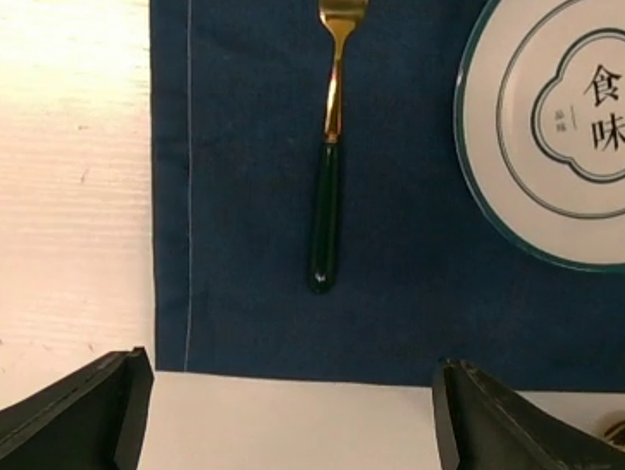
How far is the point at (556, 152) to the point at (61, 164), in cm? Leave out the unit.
26.3

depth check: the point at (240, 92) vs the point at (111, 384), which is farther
point at (240, 92)

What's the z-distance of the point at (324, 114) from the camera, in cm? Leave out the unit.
35.6

